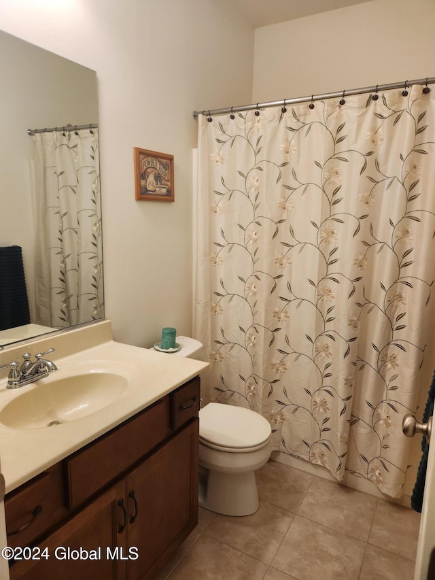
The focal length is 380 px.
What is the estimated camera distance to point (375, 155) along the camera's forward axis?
1.79 meters

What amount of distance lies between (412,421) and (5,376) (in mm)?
1276

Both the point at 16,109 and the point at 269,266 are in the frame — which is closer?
the point at 16,109

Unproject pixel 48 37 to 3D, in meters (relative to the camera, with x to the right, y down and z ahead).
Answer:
(-0.61, -0.92, 1.40)

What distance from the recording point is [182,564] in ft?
5.35

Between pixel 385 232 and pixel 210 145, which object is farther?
pixel 210 145

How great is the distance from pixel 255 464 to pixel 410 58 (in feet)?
7.81

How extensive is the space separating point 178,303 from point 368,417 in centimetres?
119

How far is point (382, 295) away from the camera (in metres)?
1.84

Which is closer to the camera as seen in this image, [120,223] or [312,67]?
[120,223]

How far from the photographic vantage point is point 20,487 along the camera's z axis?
89 centimetres

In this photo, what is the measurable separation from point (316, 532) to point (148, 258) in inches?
61.0

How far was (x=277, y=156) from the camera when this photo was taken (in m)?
1.99

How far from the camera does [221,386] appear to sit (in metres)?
2.37

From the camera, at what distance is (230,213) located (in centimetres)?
216

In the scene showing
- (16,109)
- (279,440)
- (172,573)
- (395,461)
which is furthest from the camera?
(279,440)

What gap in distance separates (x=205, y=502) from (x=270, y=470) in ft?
1.56

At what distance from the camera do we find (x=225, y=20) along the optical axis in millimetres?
2316

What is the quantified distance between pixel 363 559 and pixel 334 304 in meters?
1.14

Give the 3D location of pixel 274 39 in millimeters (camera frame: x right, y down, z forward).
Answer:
(380, -1674, 2576)

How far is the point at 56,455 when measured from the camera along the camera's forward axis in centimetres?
95

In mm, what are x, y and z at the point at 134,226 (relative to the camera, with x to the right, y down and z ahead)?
(-403, -308, 1878)

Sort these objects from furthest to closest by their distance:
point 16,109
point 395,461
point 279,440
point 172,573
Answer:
point 279,440 > point 395,461 > point 172,573 > point 16,109
